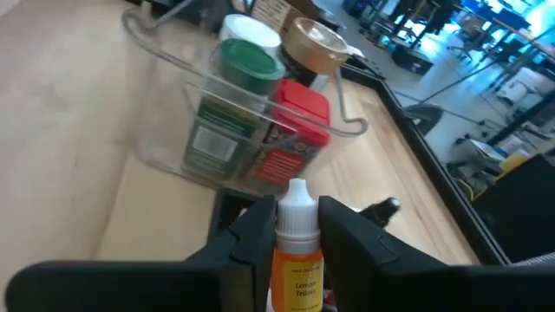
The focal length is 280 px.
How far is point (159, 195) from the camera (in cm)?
21.5
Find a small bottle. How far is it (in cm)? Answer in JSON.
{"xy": [297, 264], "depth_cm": 9.7}
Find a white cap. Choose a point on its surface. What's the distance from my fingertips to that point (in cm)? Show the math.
Where the fingertips would meet: pixel (302, 205), depth ≈ 10.9 cm
White cap: pixel (297, 230), depth ≈ 9.6 cm
Forward = object depth − fingertip depth = 9.6 − 10.9 = -1.3 cm
Right of the fingertips ≈ -0.3 cm
Down from the fingertips ≈ 0.6 cm
Straight-line distance = √(forward² + right² + down²) = √((-1.3)² + (-0.3)² + 0.6²) = 1.5 cm
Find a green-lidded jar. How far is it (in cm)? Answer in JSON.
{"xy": [230, 128], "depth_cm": 19.4}
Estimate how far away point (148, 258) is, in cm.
18.3
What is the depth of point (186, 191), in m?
0.227
